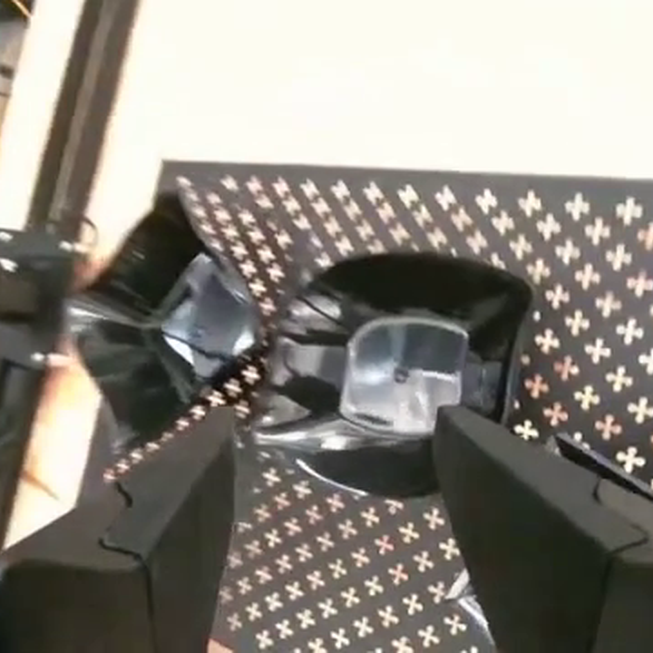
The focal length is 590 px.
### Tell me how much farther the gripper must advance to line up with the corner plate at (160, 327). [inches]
7.1 inches.

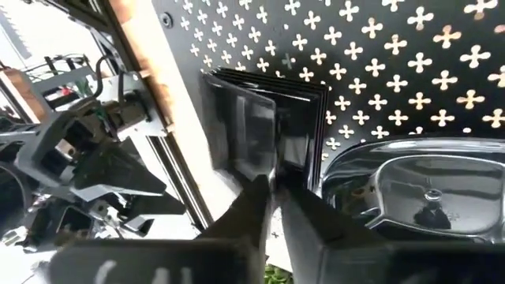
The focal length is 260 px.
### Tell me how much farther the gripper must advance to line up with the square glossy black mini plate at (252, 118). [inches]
1.1 inches.

